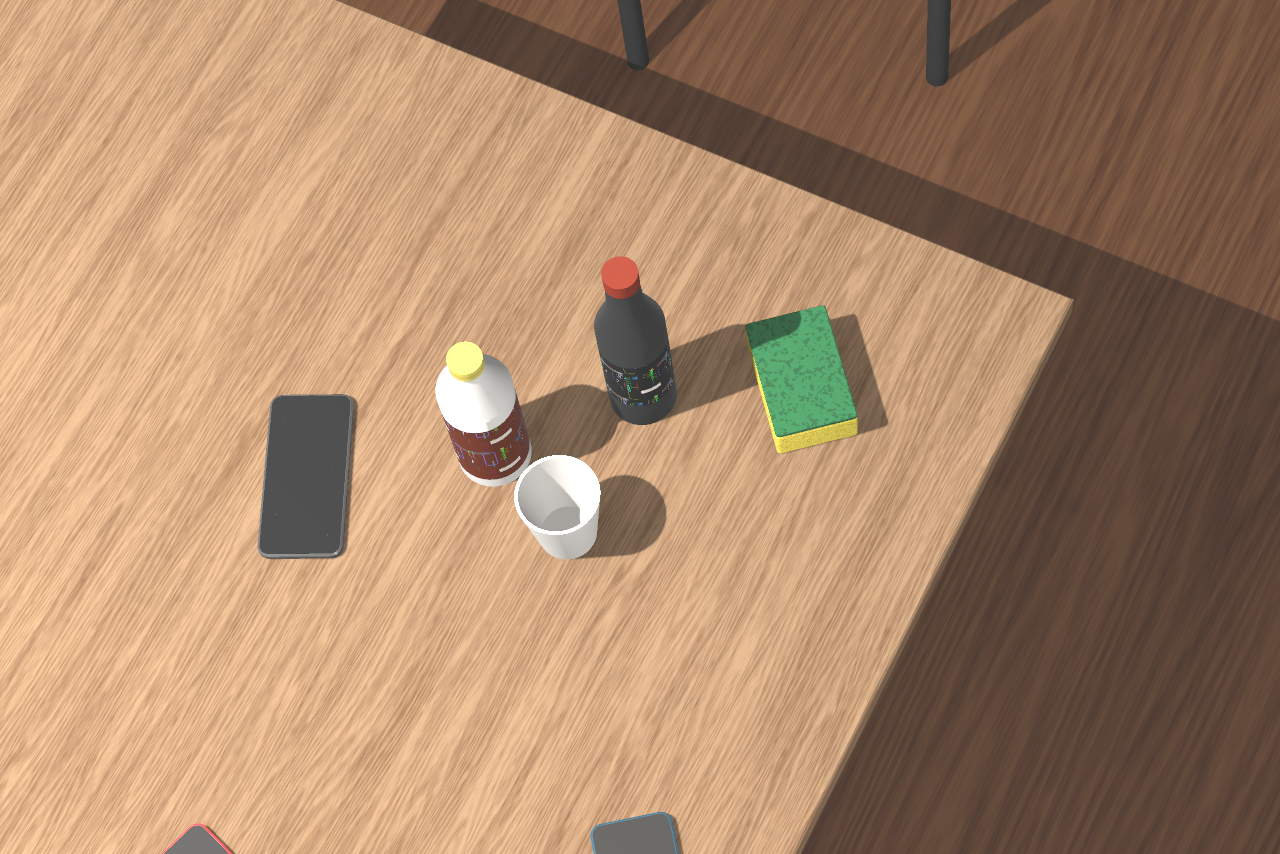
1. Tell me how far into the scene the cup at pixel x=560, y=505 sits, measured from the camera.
Approx. 7.8ft.
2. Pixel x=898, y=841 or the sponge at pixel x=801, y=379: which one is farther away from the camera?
Pixel x=898, y=841.
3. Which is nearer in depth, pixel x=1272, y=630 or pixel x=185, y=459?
Pixel x=185, y=459.
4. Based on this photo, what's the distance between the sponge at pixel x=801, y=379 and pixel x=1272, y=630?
Approx. 3.2ft.
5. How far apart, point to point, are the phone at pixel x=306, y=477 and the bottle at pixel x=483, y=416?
Approx. 0.7ft.
